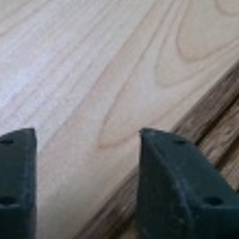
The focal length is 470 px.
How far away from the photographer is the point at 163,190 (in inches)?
3.34

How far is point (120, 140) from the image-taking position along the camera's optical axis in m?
0.133

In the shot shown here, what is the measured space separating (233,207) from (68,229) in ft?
0.168

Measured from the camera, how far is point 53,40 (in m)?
0.147

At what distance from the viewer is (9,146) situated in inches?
3.55

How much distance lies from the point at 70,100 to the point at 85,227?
39mm

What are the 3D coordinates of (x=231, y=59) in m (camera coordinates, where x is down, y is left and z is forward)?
(-0.019, -0.036, 0.164)

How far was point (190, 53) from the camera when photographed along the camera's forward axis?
16.0 centimetres

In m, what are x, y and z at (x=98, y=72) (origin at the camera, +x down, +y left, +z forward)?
(-0.014, 0.007, 0.145)

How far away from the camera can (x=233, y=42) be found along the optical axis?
169 mm

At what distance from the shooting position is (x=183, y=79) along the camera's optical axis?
15.3 centimetres

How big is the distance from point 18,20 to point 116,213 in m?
0.070

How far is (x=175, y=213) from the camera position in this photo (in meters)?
0.079

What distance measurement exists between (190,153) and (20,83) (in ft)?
0.207

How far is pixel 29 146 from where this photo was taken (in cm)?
9.1

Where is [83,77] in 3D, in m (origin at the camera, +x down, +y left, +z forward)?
(-0.013, 0.011, 0.143)
